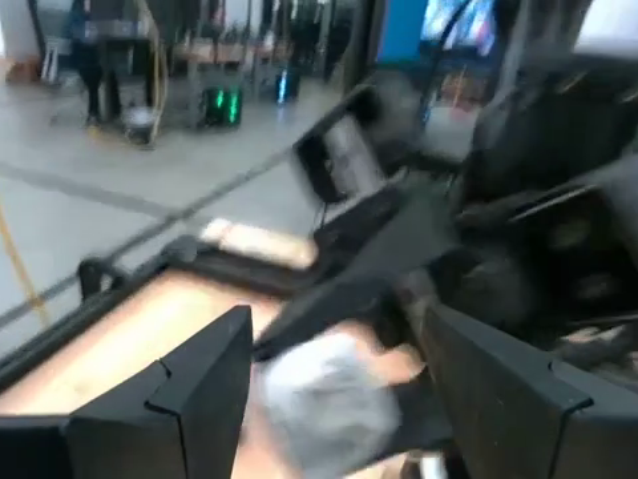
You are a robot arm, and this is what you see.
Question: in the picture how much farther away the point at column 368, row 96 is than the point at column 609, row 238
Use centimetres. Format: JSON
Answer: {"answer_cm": 4.5}

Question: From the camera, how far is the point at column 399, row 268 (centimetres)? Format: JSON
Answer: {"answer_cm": 14.3}

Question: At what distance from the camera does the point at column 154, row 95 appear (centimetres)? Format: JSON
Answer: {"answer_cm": 420.6}

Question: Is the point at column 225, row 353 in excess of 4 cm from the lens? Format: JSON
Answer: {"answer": true}

